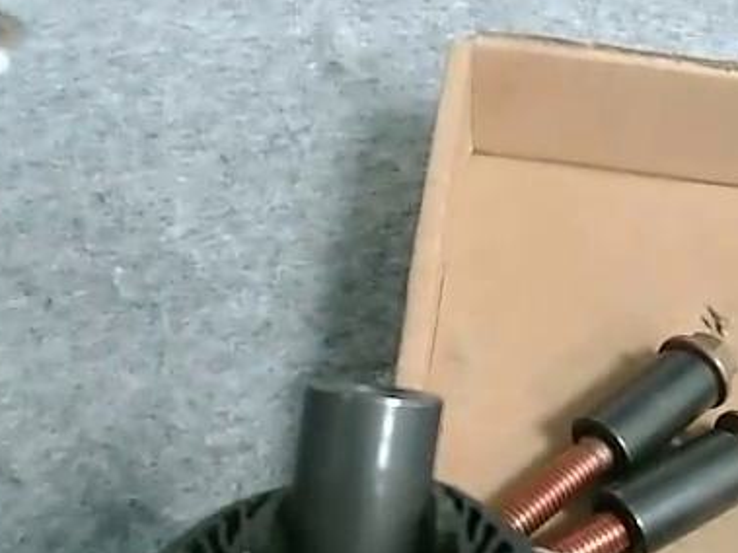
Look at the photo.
The depth of the spot at x=427, y=61 is 30.6 cm.
As for the dark sleeve at x=367, y=452 and the cardboard box at x=670, y=110, the farther away is the cardboard box.
Looking at the spot at x=663, y=277 and the spot at x=269, y=483, the camera sits closer to the spot at x=269, y=483.
The depth of the spot at x=30, y=209 is 24.9 cm.
